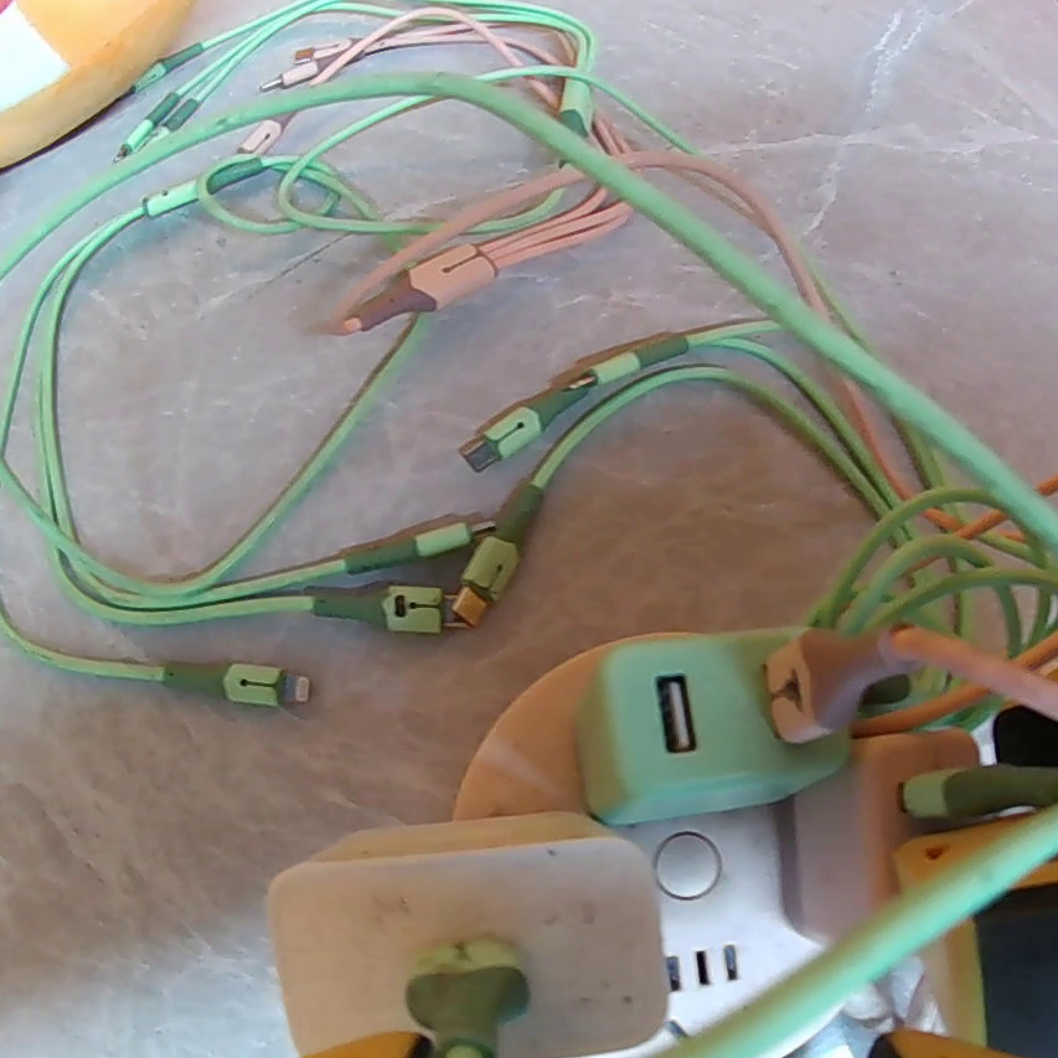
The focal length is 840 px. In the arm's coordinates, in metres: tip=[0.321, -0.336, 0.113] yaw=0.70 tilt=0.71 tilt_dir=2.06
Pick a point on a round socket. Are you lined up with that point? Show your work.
Round socket: at (698, 870)
Going straight down, the gripper lands at: (584, 1029)
Error right in the image ≈ 0.037 m
Error up in the image ≈ 0.016 m
Image right, in the arm's axes = (cos(yaw), sin(yaw)) = (cos(0.70), sin(0.70)) = (0.765, 0.644)
Image up, in the arm's axes = (-sin(yaw), cos(yaw)) = (-0.644, 0.765)
Move = error right × image right + error up × image up = 0.037 × (0.765, 0.644) + 0.016 × (-0.644, 0.765) = (0.018, 0.036) m
Goal = tip + move = (0.321, -0.336) + (0.018, 0.036) = (0.339, -0.300) m
Distance to move = √(0.018² + 0.036²) = 0.040 m
Lined up (within 0.02 m)? 0.040 ≥ 0.02, so no
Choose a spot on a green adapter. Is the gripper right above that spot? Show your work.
Green adapter: at (698, 727)
Going straight down, the gripper lands at: (584, 1029)
Error right in the image ≈ 0.024 m
Error up in the image ≈ 0.040 m
Image right, in the arm's axes = (cos(yaw), sin(yaw)) = (cos(0.70), sin(0.70)) = (0.765, 0.644)
Image up, in the arm's axes = (-sin(yaw), cos(yaw)) = (-0.644, 0.765)
Move = error right × image right + error up × image up = 0.024 × (0.765, 0.644) + 0.040 × (-0.644, 0.765) = (-0.007, 0.046) m
Goal = tip + move = (0.321, -0.336) + (-0.007, 0.046) = (0.314, -0.290) m
Distance to move = √((-0.007)² + 0.046²) = 0.047 m
Lined up (within 0.02 m)? 0.047 ≥ 0.02, so no
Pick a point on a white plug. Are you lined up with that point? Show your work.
White plug: at (469, 927)
Going straight down, the gripper lands at: (584, 1029)
Error right in the image ≈ -0.012 m
Error up in the image ≈ 0.012 m
Image right, in the arm's axes = (cos(yaw), sin(yaw)) = (cos(0.70), sin(0.70)) = (0.765, 0.644)
Image up, in the arm's axes = (-sin(yaw), cos(yaw)) = (-0.644, 0.765)
Move = error right × image right + error up × image up = -0.012 × (0.765, 0.644) + 0.012 × (-0.644, 0.765) = (-0.017, 0.001) m
Goal = tip + move = (0.321, -0.336) + (-0.017, 0.001) = (0.304, -0.335) m
Distance to move = √((-0.017)² + 0.001²) = 0.017 m
Lined up (within 0.02 m)? 0.017 < 0.02, so yes
